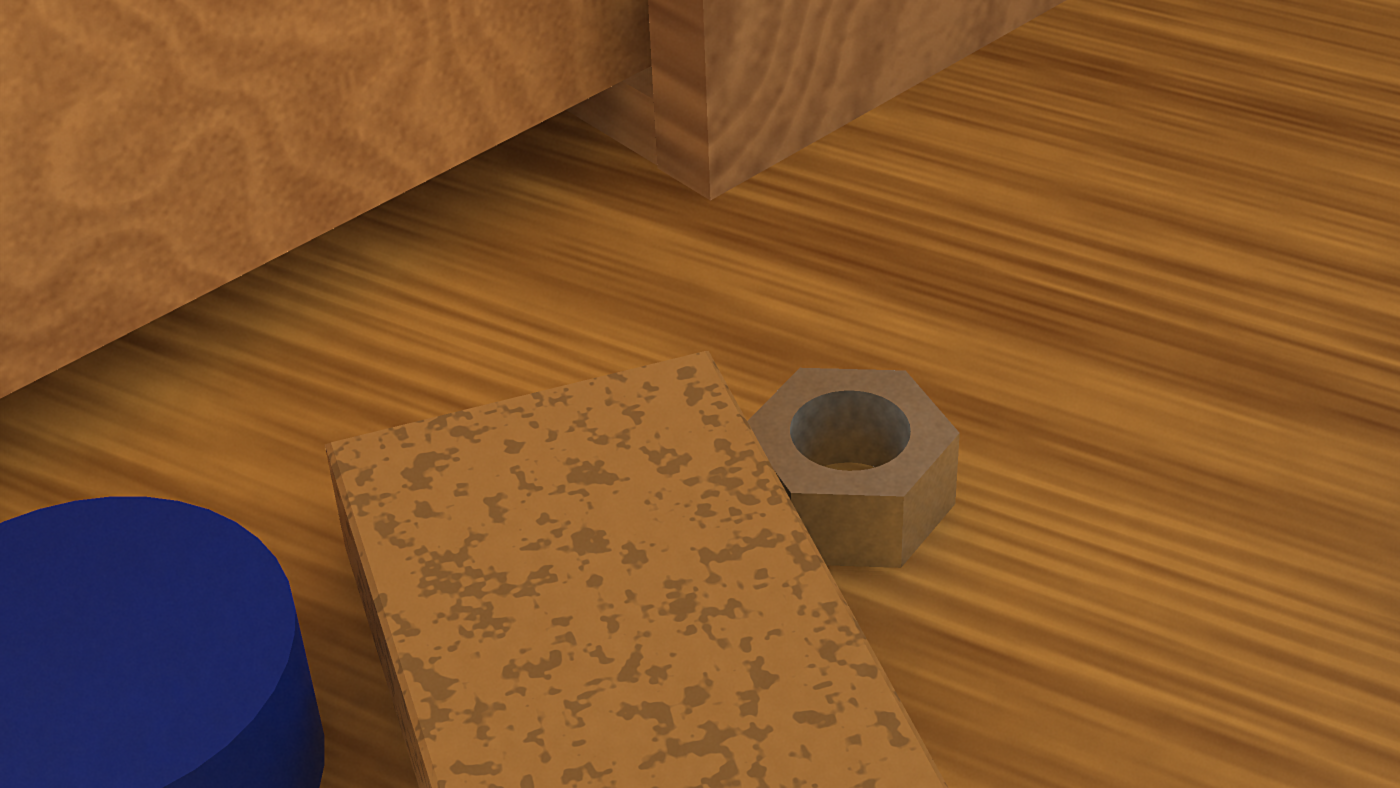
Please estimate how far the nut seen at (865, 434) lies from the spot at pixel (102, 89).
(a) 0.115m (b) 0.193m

(a)

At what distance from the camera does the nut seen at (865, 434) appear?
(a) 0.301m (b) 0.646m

(a)

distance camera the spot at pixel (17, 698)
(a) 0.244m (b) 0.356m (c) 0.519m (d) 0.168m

(a)

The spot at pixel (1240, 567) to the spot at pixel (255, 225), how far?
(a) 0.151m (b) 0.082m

(a)

